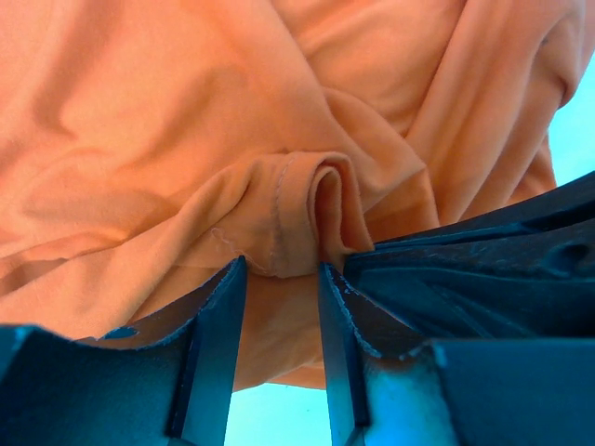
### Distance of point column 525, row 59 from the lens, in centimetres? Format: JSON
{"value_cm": 15.9}

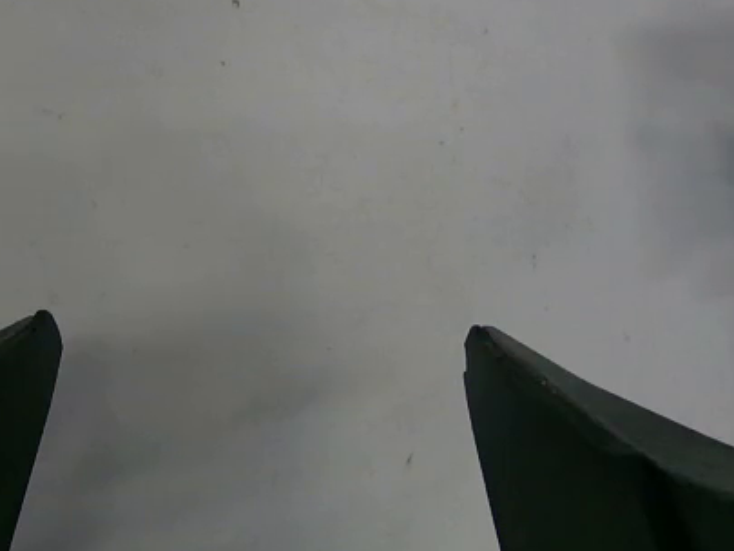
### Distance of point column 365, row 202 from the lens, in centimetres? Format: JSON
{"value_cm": 26.8}

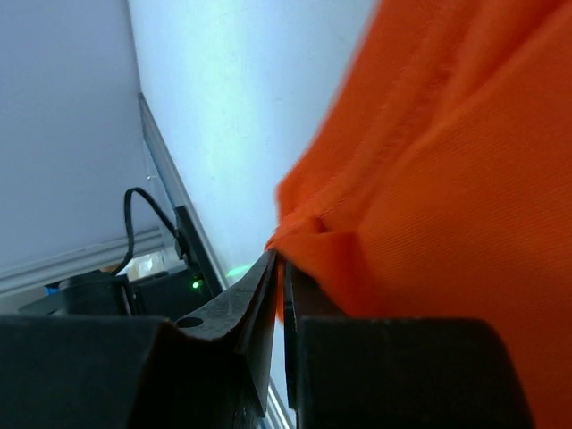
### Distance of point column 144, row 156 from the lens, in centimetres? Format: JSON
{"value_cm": 56.6}

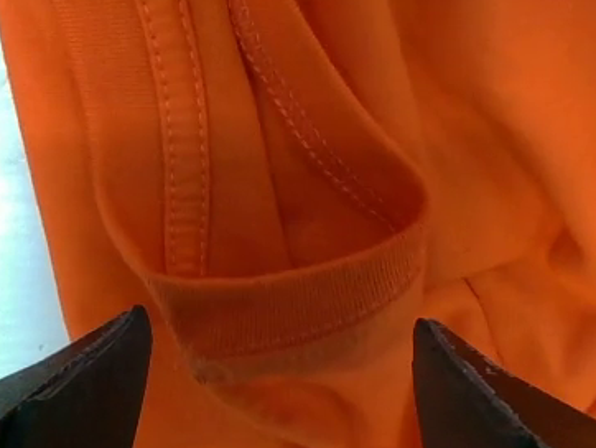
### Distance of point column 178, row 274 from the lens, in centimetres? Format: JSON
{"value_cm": 16.1}

